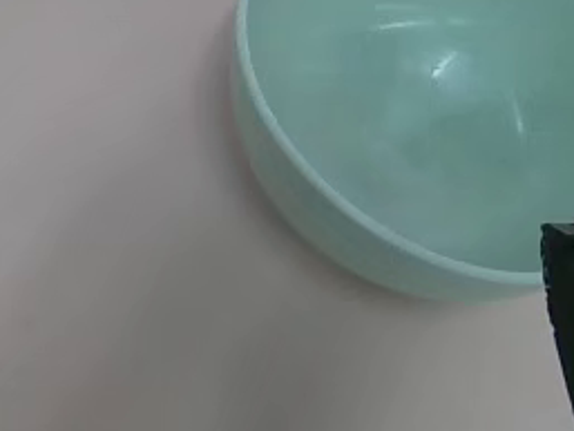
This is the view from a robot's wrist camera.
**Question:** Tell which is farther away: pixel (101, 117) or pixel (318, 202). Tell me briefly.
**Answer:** Pixel (101, 117).

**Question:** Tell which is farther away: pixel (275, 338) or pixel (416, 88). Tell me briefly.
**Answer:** Pixel (416, 88).

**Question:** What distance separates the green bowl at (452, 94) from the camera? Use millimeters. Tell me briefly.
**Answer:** It's 303mm away.

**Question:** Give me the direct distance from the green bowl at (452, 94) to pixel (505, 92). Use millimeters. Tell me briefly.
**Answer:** Roughly 17mm in a straight line.

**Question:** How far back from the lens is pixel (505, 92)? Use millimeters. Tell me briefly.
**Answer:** Depth: 304mm.

